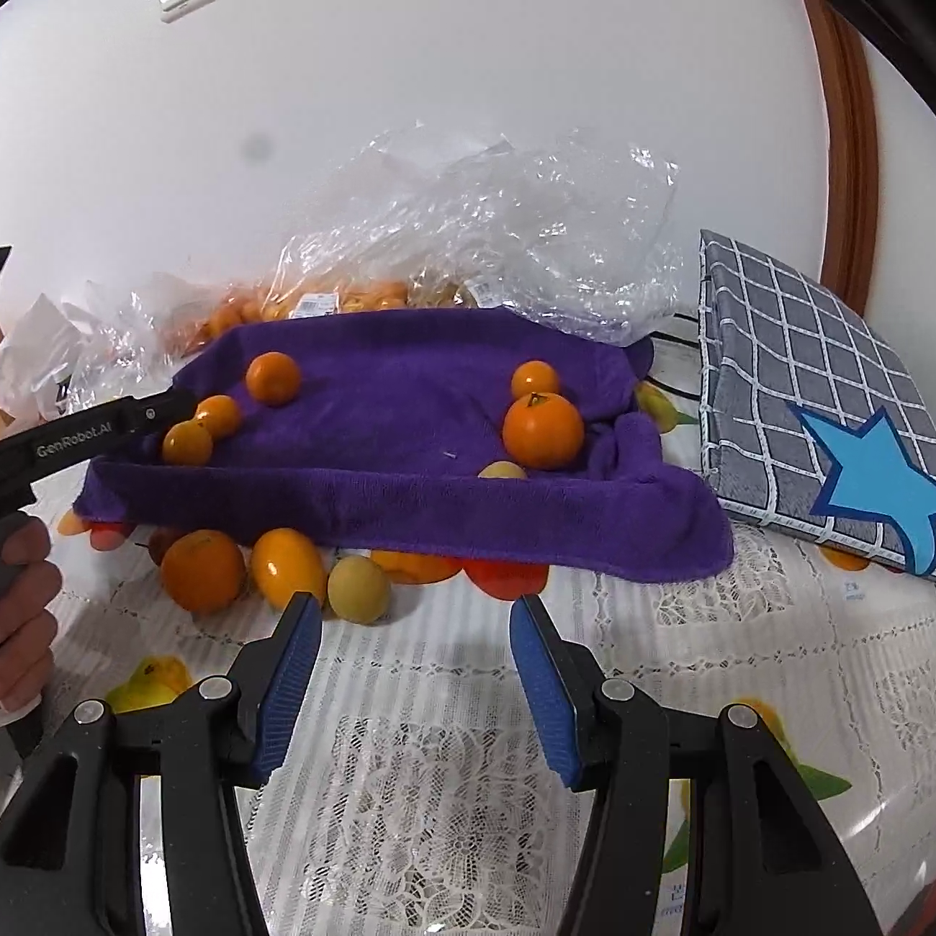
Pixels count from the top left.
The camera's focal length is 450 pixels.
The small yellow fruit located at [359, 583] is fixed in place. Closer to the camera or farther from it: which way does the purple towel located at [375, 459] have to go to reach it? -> Closer
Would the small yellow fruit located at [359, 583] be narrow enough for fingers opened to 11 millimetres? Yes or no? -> No
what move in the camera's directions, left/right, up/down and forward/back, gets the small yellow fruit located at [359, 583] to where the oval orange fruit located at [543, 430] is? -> Right by 86 millimetres, up by 67 millimetres, forward by 39 millimetres
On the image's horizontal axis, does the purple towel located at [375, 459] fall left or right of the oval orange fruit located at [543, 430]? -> Left
